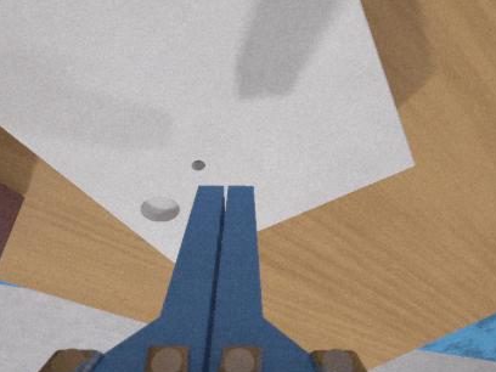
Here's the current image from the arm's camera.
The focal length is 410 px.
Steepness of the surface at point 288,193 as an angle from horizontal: 0 deg
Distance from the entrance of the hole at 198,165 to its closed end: 0.4 cm
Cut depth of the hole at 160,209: 0.4 cm
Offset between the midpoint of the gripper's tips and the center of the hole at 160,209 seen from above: 4.0 cm
